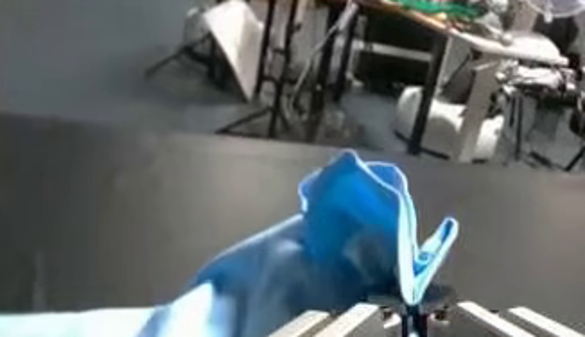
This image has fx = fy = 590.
Give me the depth of the point at x=494, y=212. (Unit: m)
Answer:
roughly 0.58 m
How much farther from the viewer is the point at x=230, y=83 than the point at x=79, y=92 (m)?
Answer:
roughly 0.48 m
Give me the depth of the point at x=83, y=106. (Unit: m)
Answer:
roughly 2.68 m
Range to the point at x=537, y=239 (m)?
Answer:
roughly 0.54 m
Can you tell how far the point at x=69, y=70 is from the camera (m)?
Answer:
roughly 3.07 m
how far apart the point at x=79, y=92 and the point at x=537, y=239
(Unit: m)
Answer:
roughly 2.59 m
Please tell me the depth of the point at x=334, y=63 as seen from the camera. (Unit: m)
Answer:
roughly 3.74 m
I want to know how far the point at x=230, y=83 is from the point at x=69, y=70. (Unit: m)
Answer:
roughly 0.78 m
